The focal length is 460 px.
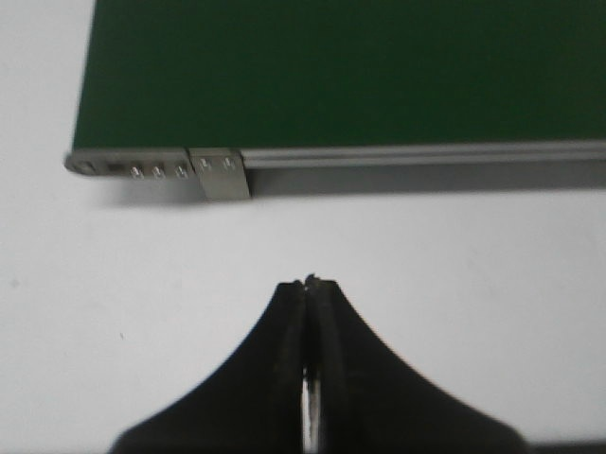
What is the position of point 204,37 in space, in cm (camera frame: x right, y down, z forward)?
(-7.2, -12.4, 34.2)

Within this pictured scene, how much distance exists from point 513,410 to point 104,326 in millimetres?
280

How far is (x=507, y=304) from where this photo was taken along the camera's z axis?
332 mm

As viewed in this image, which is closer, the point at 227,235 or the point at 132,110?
the point at 132,110

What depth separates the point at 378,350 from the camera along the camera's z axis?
0.08 metres

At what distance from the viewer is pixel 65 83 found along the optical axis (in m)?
0.41

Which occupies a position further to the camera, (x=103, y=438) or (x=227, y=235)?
(x=227, y=235)

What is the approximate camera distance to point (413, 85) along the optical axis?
326mm

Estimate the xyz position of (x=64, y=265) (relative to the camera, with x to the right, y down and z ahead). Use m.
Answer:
(-0.176, 0.044, 0.344)

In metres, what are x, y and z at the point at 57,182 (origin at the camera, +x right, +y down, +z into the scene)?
(-0.196, -0.019, 0.372)

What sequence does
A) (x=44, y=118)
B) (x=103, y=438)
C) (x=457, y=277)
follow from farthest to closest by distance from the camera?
(x=44, y=118), (x=457, y=277), (x=103, y=438)

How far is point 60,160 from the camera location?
380 millimetres

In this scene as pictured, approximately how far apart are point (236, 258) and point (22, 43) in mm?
289

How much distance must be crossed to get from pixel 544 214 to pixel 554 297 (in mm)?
65

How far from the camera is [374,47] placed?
13.32 inches

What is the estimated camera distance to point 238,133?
31.0cm

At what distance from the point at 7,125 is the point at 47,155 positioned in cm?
5.0

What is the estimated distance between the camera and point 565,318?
328 mm

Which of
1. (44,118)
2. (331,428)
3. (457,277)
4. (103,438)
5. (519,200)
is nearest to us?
(331,428)

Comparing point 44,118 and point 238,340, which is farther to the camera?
point 44,118

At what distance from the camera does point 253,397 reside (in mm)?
67

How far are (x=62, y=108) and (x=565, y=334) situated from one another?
1.413ft

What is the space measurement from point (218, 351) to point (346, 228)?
0.13 metres
